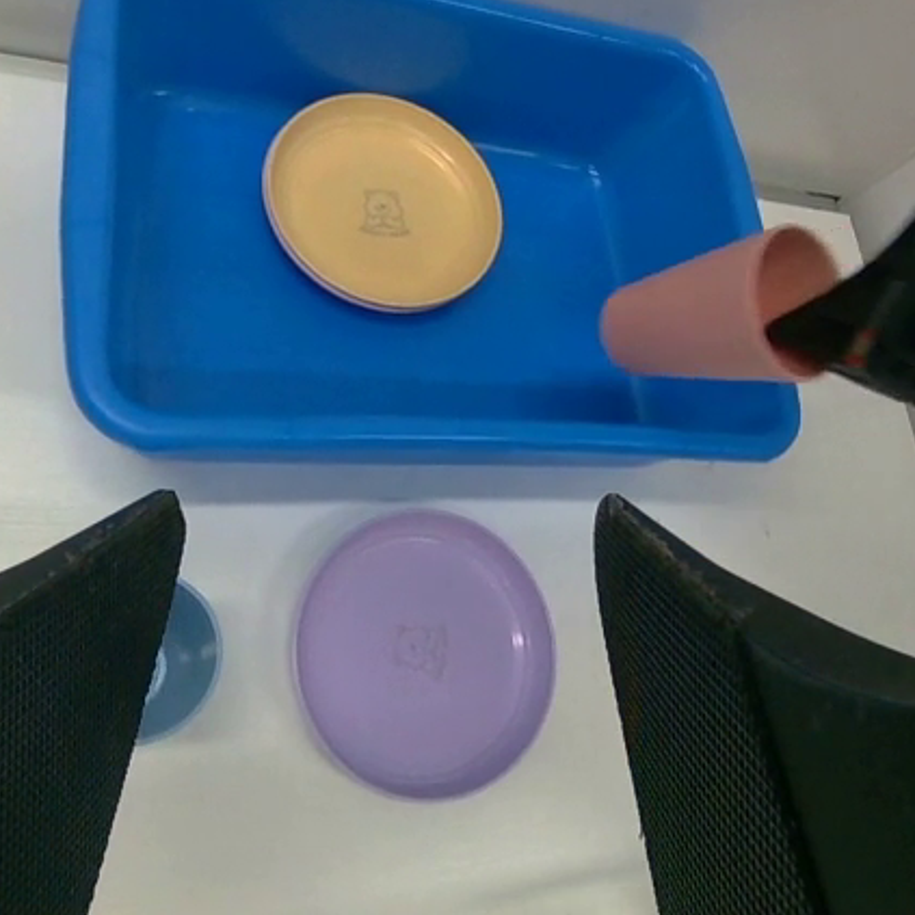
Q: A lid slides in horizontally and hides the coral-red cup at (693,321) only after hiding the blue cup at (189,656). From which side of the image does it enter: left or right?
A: left
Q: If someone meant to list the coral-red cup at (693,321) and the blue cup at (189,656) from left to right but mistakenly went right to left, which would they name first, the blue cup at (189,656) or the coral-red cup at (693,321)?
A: the coral-red cup
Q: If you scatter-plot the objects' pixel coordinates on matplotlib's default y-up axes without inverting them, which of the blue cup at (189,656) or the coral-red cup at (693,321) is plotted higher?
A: the blue cup
